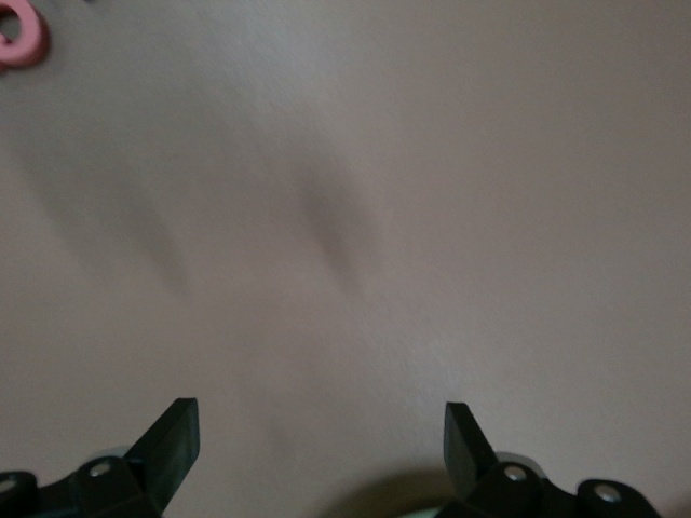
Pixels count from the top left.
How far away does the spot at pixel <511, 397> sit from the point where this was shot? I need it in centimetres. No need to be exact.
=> About 26 centimetres
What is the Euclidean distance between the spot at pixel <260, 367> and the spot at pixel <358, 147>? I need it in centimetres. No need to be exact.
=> About 14 centimetres
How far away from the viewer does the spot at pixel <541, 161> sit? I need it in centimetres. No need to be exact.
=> About 24 centimetres
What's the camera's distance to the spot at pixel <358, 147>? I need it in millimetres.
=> About 231 millimetres
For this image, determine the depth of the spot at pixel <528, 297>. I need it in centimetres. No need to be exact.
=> About 25 centimetres
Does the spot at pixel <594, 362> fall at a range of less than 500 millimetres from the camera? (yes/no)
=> Yes
